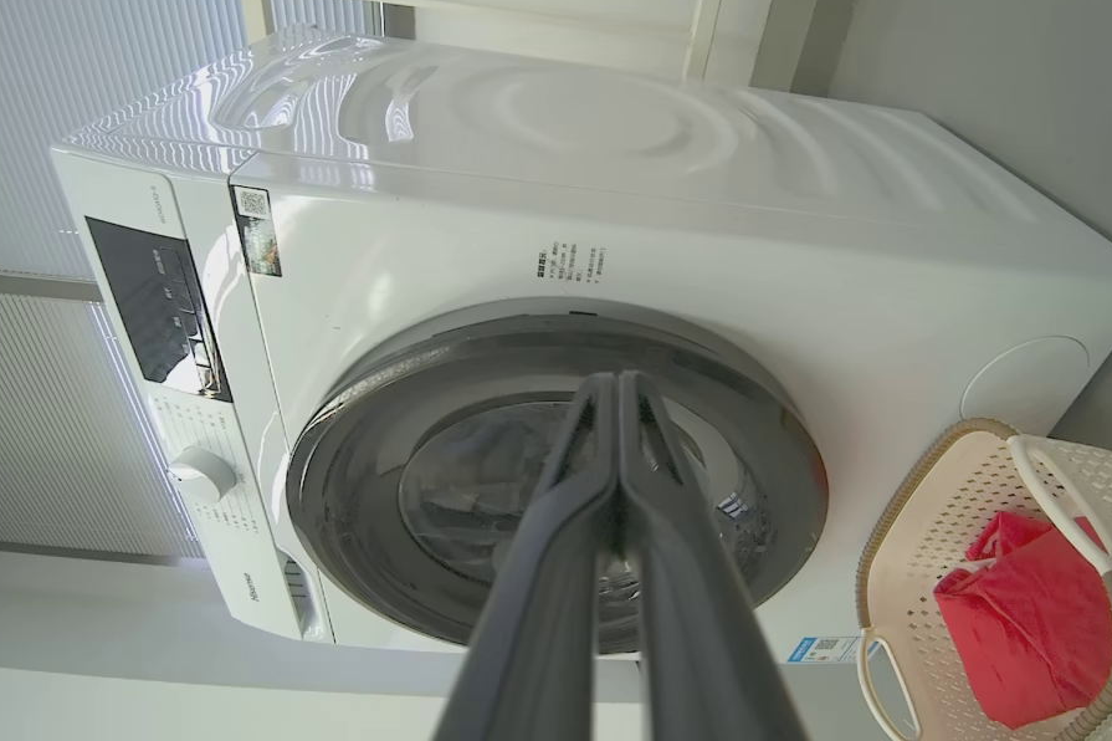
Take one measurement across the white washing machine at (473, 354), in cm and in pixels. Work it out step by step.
Actual size ≈ 75.6 cm
Endpoints: (115, 312), (1053, 422)
Size in the image = sqrt((1053 - 115)^2 + (422 - 312)^2) = 944 px
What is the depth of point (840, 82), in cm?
118.9
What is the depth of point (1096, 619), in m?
0.423
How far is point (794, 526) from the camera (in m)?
0.514
